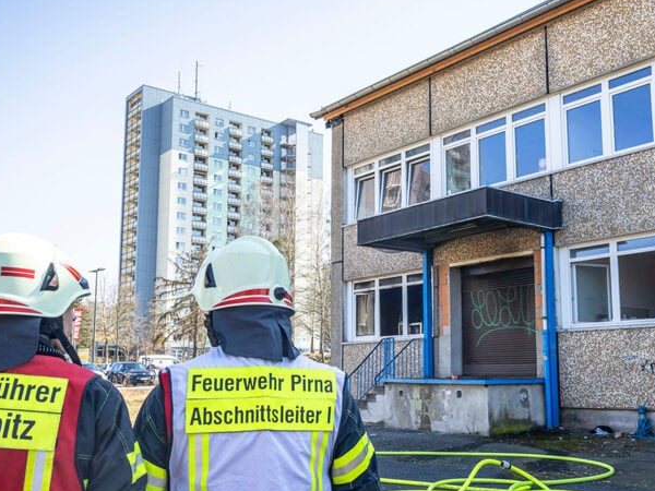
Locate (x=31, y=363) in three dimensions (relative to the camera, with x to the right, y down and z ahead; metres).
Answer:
(-0.80, 0.33, 1.90)

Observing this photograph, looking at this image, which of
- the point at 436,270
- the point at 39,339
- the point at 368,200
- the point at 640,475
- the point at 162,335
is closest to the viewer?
the point at 39,339

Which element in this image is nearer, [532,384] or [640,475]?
[640,475]

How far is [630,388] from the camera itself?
33.1 feet

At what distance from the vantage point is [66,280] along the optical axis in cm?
211

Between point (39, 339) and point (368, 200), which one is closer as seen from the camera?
point (39, 339)

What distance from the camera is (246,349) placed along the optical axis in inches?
83.3

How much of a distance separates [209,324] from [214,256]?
23 cm

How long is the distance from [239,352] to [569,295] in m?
10.3

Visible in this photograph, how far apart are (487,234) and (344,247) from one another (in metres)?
4.44

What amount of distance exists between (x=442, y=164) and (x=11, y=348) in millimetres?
13015

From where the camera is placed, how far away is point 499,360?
12.9 m

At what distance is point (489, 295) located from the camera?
13244 mm

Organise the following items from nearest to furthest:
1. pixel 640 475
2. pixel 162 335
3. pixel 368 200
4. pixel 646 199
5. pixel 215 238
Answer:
pixel 640 475 → pixel 646 199 → pixel 368 200 → pixel 162 335 → pixel 215 238

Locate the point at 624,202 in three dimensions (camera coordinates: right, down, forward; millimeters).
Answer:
(4847, -708, 10659)

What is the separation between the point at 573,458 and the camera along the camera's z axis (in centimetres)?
794

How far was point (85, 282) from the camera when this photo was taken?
2.21m

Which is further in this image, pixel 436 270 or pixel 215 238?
pixel 215 238

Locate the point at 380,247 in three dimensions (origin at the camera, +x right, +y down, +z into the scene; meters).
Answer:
(1.08, 0.04, 13.56)

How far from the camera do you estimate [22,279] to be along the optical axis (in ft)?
6.54

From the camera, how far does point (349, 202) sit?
16740 mm

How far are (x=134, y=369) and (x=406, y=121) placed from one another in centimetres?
2557

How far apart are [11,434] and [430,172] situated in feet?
43.8
